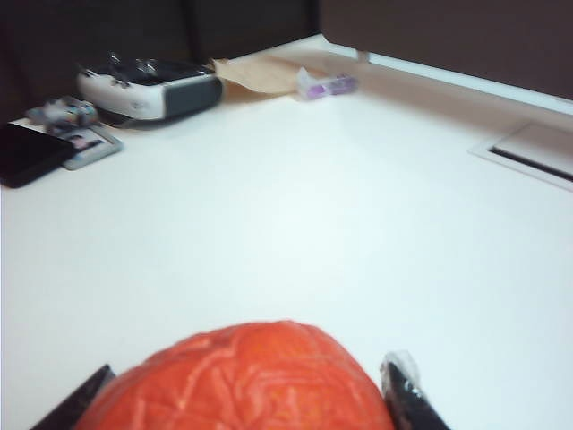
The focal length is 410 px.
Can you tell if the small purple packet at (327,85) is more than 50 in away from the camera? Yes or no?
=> no
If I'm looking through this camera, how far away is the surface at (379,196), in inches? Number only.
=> 14.9
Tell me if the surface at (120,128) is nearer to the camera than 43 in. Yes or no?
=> yes
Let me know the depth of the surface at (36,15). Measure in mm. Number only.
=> 1230
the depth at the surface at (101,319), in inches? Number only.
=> 11.1
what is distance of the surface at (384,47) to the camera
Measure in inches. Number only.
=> 25.1
